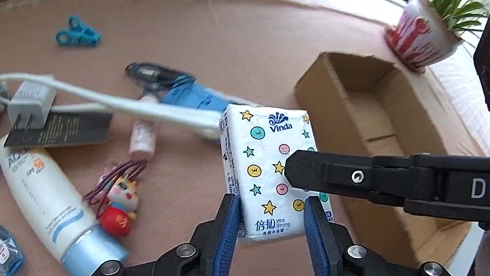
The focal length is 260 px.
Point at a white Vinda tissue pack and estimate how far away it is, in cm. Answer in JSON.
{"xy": [266, 166], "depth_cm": 12.9}
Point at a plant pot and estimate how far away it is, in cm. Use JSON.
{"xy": [422, 36], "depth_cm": 46.6}
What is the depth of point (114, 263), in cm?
6.5
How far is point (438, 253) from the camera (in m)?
0.230
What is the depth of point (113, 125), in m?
0.190
